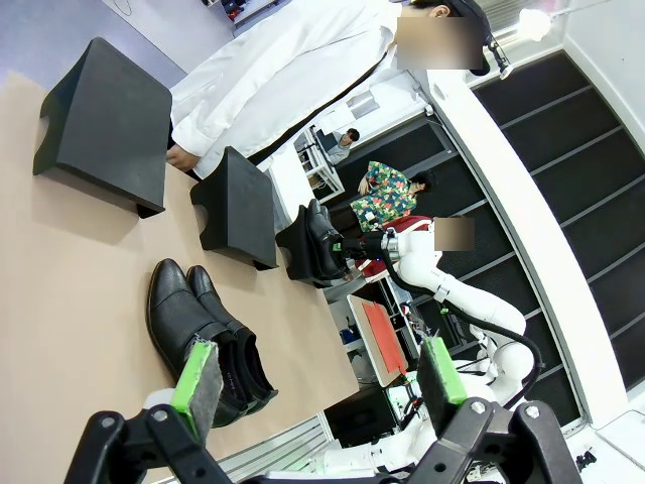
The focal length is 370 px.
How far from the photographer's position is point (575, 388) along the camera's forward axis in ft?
11.397

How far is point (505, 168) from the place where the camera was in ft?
14.418

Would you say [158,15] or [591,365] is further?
[591,365]

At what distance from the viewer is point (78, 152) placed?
0.387 metres

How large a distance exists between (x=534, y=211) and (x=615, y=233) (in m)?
1.164

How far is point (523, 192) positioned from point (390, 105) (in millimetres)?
2300

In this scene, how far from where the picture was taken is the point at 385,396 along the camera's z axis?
2.008m

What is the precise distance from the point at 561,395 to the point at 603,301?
4.134 ft

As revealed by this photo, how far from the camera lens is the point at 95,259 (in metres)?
0.445

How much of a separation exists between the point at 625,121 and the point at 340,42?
5.128 metres

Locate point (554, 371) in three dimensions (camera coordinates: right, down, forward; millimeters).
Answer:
(2883, 1536, 3708)

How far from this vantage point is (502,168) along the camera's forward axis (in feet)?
14.486

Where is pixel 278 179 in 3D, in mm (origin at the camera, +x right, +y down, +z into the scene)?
(-179, -279, 1486)

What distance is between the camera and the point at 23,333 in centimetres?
29.2

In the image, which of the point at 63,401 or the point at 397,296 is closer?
the point at 63,401

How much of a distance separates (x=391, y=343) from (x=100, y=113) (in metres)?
2.442

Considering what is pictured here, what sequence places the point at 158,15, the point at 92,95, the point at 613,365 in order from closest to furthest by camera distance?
the point at 92,95
the point at 158,15
the point at 613,365

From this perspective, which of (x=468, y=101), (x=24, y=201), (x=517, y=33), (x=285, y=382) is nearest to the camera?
(x=24, y=201)

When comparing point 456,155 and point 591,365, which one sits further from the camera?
point 456,155

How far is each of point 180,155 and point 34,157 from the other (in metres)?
0.430

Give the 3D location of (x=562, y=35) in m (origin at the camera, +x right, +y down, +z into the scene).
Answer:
(3.651, -3.209, 3.999)

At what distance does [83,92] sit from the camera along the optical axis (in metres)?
0.403

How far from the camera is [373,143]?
5504mm
